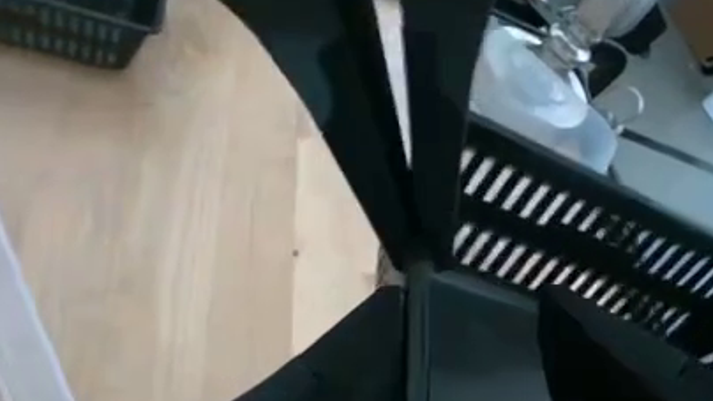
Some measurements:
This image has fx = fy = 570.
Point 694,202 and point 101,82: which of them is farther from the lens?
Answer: Point 694,202
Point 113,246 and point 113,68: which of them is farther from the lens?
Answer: Point 113,68
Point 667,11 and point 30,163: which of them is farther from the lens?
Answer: Point 667,11
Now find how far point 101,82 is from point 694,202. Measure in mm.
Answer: About 2455 millimeters
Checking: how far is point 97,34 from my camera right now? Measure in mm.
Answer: About 334 millimeters
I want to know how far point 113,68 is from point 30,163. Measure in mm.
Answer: About 79 millimeters
